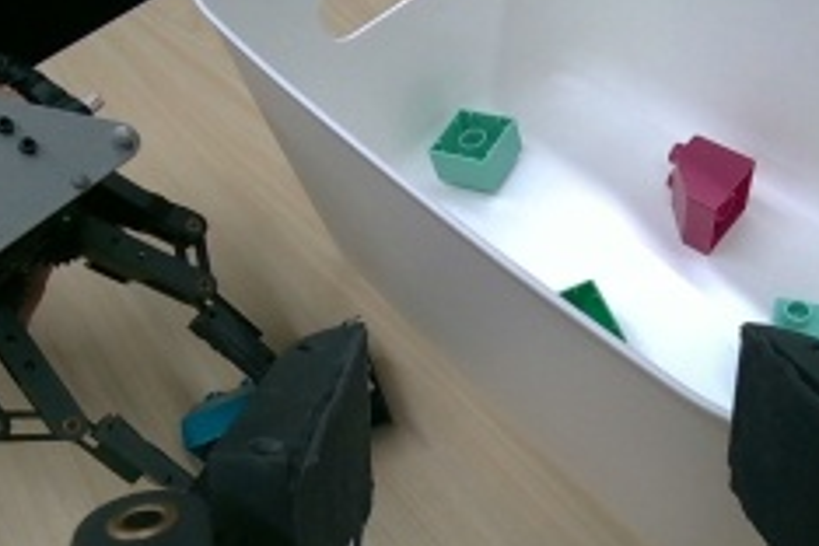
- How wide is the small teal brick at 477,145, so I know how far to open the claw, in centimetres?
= 3.9
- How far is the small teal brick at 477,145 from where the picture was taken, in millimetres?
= 357
